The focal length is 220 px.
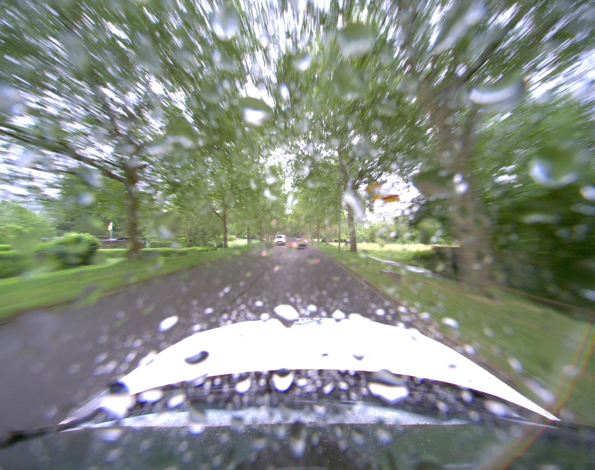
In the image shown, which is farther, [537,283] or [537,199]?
[537,283]

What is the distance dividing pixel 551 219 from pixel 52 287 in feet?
51.4

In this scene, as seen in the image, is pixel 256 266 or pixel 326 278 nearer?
pixel 326 278

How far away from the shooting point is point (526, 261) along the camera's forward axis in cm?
1131

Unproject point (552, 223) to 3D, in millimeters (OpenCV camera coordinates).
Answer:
(9075, -352, 8049)

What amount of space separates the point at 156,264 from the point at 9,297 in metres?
5.98

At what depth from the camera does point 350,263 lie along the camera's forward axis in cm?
1127

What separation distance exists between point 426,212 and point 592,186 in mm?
7969

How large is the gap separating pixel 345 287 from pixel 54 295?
727 cm

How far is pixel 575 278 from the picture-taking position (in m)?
8.09

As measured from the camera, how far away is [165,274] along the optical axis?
353 inches

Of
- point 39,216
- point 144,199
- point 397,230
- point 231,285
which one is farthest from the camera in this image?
point 39,216

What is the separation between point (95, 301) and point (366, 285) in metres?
7.45

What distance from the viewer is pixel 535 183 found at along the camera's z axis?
8.34 m

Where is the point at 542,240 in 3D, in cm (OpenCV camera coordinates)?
(907, 26, 838)

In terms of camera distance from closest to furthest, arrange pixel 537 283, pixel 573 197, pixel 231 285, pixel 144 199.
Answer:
1. pixel 231 285
2. pixel 573 197
3. pixel 537 283
4. pixel 144 199

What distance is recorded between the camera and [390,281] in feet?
21.7

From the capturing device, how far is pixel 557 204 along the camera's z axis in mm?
7698

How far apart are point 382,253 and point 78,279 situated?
98.6 feet

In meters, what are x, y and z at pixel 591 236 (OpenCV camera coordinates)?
(9.16, 0.09, 7.04)

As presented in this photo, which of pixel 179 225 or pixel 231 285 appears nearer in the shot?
pixel 231 285

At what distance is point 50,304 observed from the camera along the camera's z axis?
4.88 m

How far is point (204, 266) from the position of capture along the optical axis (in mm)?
11504
